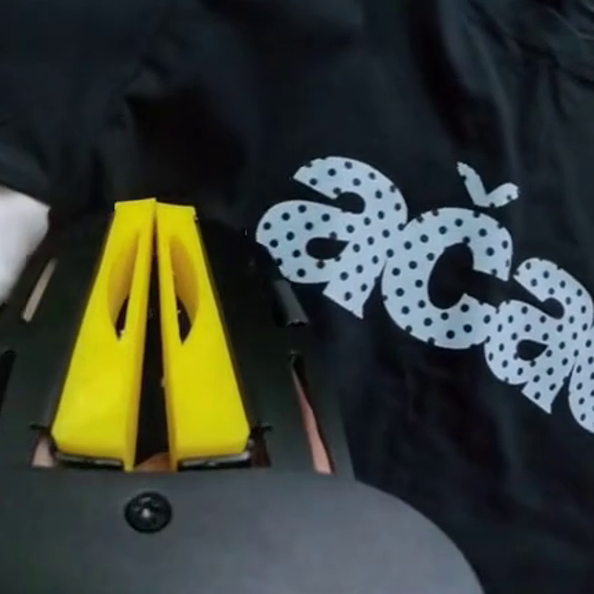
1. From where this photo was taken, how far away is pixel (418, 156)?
10 inches
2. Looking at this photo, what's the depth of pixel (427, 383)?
10 inches
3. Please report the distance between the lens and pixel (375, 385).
10 inches
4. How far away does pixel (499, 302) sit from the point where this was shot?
10 inches
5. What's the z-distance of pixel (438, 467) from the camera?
10 inches
